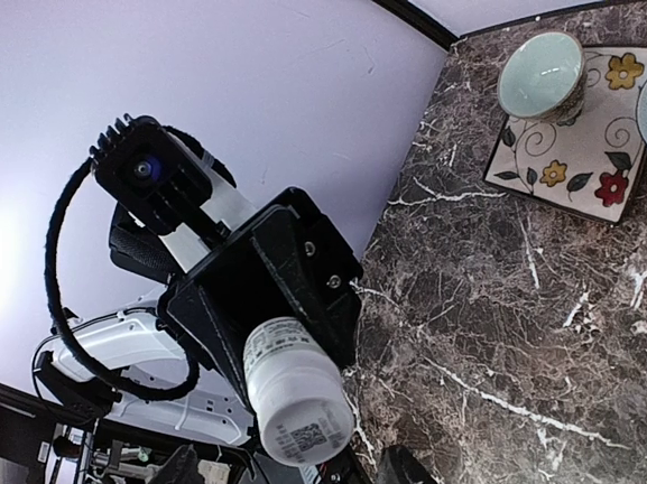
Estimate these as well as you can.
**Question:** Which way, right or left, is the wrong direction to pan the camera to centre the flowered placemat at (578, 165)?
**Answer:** left

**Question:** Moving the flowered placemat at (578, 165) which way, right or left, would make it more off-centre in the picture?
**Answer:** right

